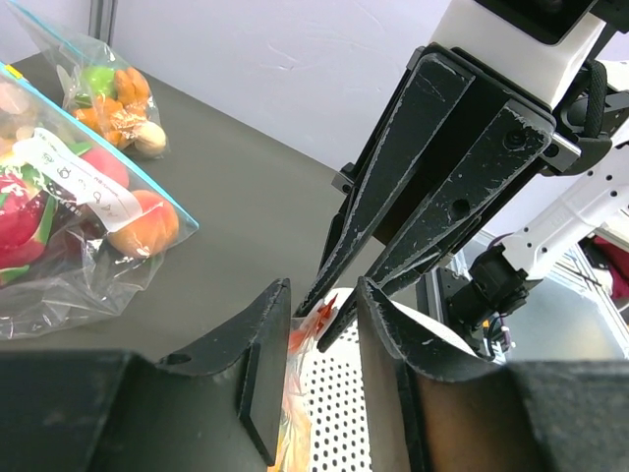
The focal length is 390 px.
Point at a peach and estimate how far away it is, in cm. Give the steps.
Location: (149, 235)
Edge pixels: (130, 257), (164, 198)
Size in the image = √((164 − 130)² + (257 − 198)²) = 68 px
Actual size ≈ 7.1 cm
Depth = focal length × actual size / size in the image = 390 × 7.1 / 68 = 40.7 cm
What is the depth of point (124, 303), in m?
0.374
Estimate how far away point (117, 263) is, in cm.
38.8
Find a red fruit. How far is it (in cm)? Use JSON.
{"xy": [105, 162], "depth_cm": 38.3}
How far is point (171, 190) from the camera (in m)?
0.536
